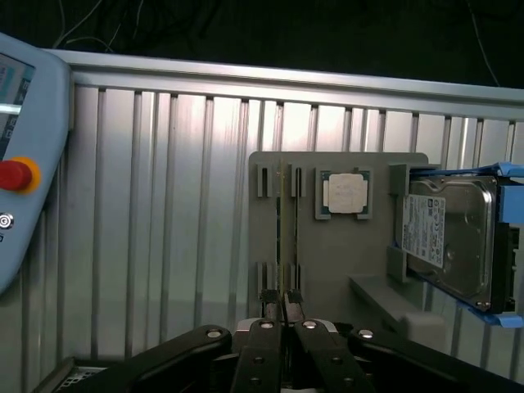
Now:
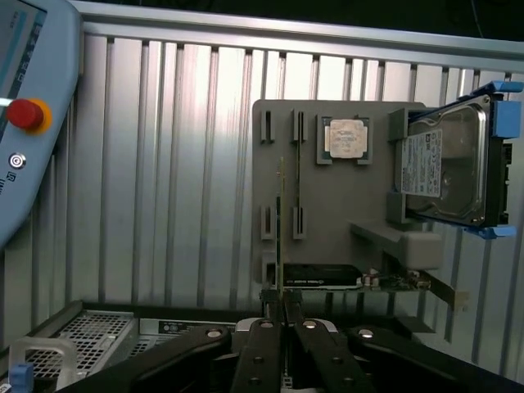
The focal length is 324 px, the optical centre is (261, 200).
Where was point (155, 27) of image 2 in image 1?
[148, 76]
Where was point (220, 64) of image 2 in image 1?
[215, 114]
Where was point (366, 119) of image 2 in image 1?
[366, 172]
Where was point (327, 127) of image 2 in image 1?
[325, 181]
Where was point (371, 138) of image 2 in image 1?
[371, 192]
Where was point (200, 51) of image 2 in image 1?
[194, 101]
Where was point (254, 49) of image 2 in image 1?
[250, 99]
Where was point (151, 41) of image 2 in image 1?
[143, 91]
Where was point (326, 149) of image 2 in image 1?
[324, 204]
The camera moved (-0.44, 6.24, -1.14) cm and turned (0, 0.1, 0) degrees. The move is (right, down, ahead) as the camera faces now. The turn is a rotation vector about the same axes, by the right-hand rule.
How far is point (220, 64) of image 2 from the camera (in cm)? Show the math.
Same point in image 1: (215, 114)
Lens distortion: small
Corrected for the turn = (215, 114) rotated by (0, -0.1, 0) degrees = (214, 114)
Disparity in y = 114 - 64 = 50 px
Pixels from centre = 114 - 200 = -86 px
Depth = (focal length * move down - pixels from centre * move ahead) / disparity = (324 * 6.24 - (-86) * (-1.14)) / 50 = (2021.76 - 98.04) / 50 = 1923.72 / 50 = 38.5 cm
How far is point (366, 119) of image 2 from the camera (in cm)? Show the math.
Same point in image 1: (366, 172)
Lens distortion: small
Corrected for the turn = (366, 172) rotated by (0, -0.1, 0) degrees = (365, 172)
Disparity in y = 172 - 119 = 53 px
Pixels from centre = 172 - 200 = -28 px
Depth = (focal length * move down - pixels from centre * move ahead) / disparity = (324 * 6.24 - (-28) * (-1.14)) / 53 = (2021.76 - 31.92) / 53 = 1989.84 / 53 = 37.5 cm
